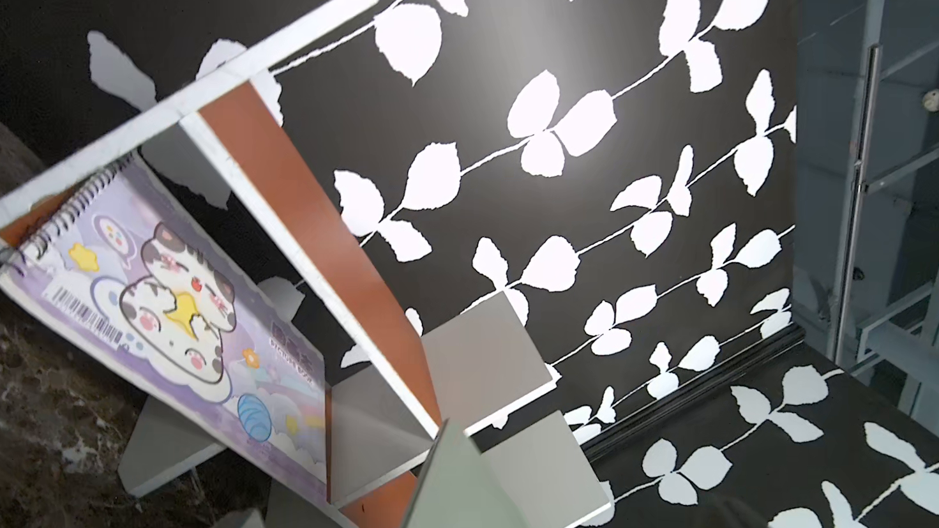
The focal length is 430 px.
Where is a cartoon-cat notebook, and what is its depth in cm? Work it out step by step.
Pixel: (120, 274)
Opposite edges: (58, 209), (326, 483)
Size in the image = sqrt((326 - 58)^2 + (483 - 209)^2) = 383 px
Physical size: about 27.9 cm
Depth = focal length * physical size / size in the image = 430 * 27.9 / 383 = 31.3 cm
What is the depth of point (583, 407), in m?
0.924
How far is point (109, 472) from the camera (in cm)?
35.2
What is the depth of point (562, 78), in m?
0.576
